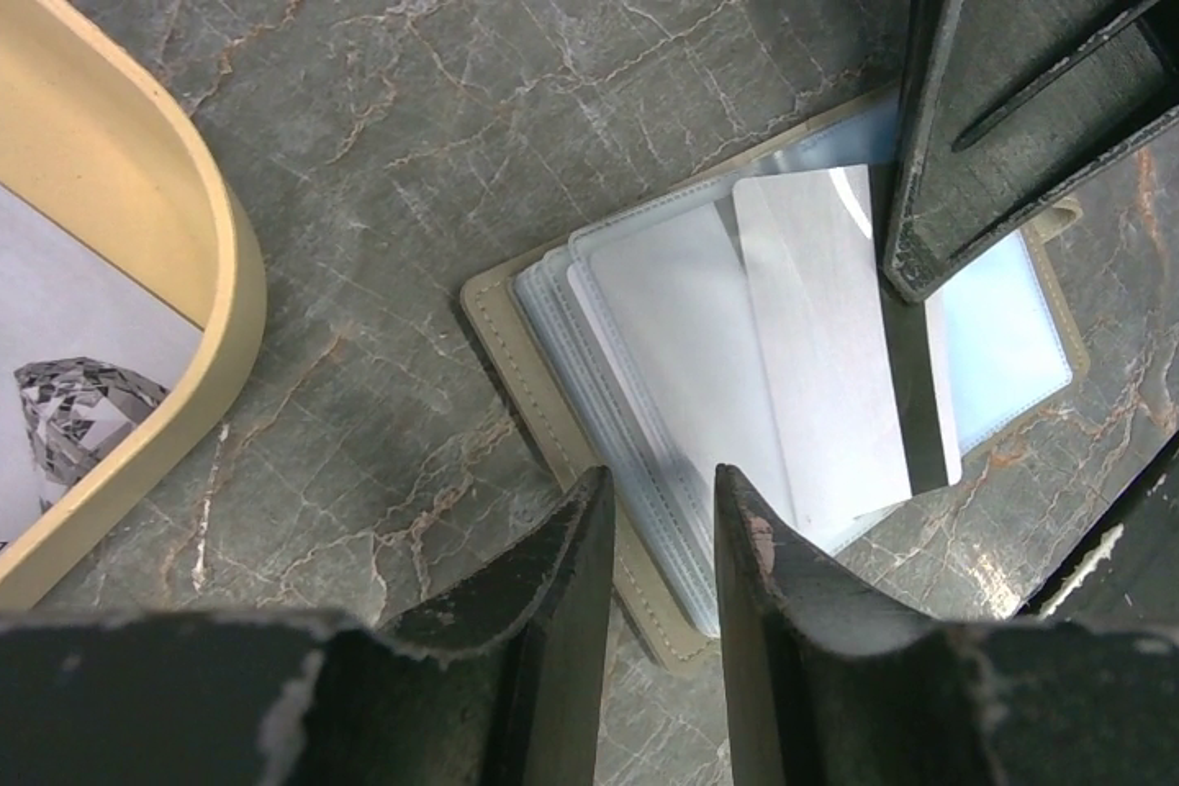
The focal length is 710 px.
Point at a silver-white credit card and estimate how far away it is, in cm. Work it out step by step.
Pixel: (835, 361)
Edge pixels: (817, 170), (887, 507)
Size in the image = √((887 − 817)² + (507 − 170)²) = 344 px
Real size ≈ 8.5 cm
Depth = focal length × real size ÷ size in the image = 710 × 8.5 ÷ 344 = 17.5 cm
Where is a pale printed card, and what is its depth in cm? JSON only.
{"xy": [48, 377], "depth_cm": 12.5}
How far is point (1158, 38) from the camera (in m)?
0.149
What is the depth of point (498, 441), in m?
0.159
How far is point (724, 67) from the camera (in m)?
0.182
